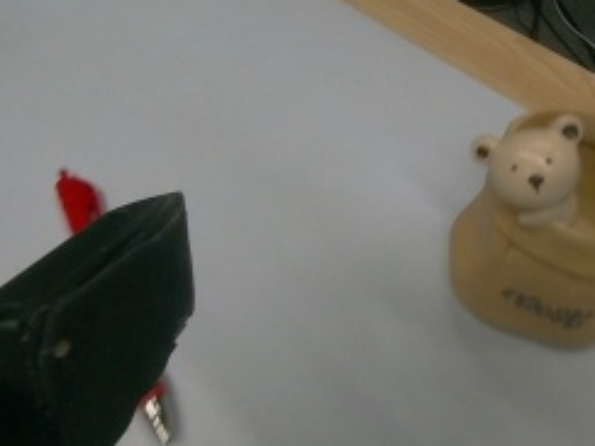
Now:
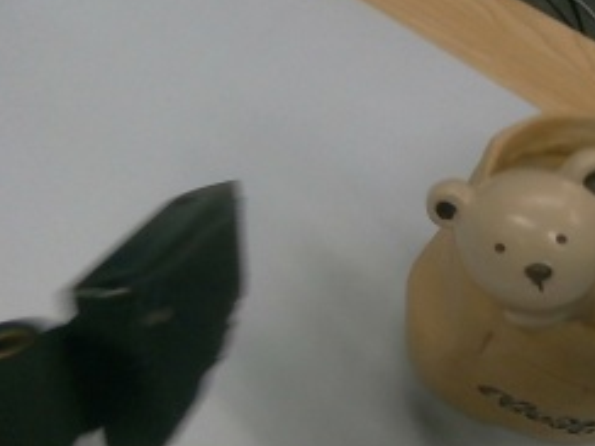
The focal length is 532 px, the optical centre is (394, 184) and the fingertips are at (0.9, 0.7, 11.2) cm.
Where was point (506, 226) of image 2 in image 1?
[517, 156]
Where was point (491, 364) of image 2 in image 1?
[510, 268]
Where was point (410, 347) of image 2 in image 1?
[454, 281]
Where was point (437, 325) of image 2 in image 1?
[472, 253]
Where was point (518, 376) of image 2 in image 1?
[527, 274]
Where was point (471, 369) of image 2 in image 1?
[497, 276]
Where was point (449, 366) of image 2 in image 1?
[481, 280]
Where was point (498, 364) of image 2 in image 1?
[514, 266]
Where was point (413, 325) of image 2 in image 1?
[455, 264]
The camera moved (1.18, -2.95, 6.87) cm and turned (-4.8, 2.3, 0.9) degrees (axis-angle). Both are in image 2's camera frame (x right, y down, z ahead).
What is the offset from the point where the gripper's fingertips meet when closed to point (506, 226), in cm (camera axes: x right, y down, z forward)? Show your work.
Match in image 1: (517, 156)
Lens distortion: small
With the camera's turn undone = (517, 156) rotated by (4.8, -2.3, -0.9) degrees = (495, 110)
Shift in y = 110 - 226 = -116 px
Pixels from centre = 110 - 184 = -74 px
Depth = (focal length × move down - pixels from centre × move ahead) / shift = (532 × (-2.95) - (-74) × 6.87) / (-116) = (-1569.4 - (-508.38)) / (-116) = -1061.02 / (-116) = 9.1 cm
Right of the camera = (x - centre x) × depth / focal length = (506 - 394) × 9.1 / 532 = 1.9 cm
Down from the camera = (y - centre y) × depth / focal length = (226 - 184) × 9.1 / 532 = 0.7 cm
From the fingertips = (right, down, depth) - fingertips = (1.9, 0.7, 9.1) - (0.9, 0.7, 11.2) = (1.0, 0.0, -2.1) cm
Between the fingers? yes
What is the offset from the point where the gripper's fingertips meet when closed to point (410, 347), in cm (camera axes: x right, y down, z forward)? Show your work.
Match in image 1: (454, 281)
Lens distortion: small
With the camera's turn undone = (454, 281) rotated by (4.8, -2.3, -0.9) degrees = (433, 234)
Shift in y = 234 - 347 = -113 px
Pixels from centre = 234 - 184 = 50 px
Depth = (focal length × move down - pixels from centre × move ahead) / shift = (532 × (-2.95) - 50 × 6.87) / (-113) = (-1569.4 - 343.5) / (-113) = -1912.9 / (-113) = 16.9 cm
Right of the camera = (x - centre x) × depth / focal length = (410 - 394) × 16.9 / 532 = 0.5 cm
Down from the camera = (y - centre y) × depth / focal length = (347 - 184) × 16.9 / 532 = 5.2 cm
From the fingertips = (right, down, depth) - fingertips = (0.5, 5.2, 16.9) - (0.9, 0.7, 11.2) = (-0.4, 4.5, 5.7) cm
Between the fingers? no
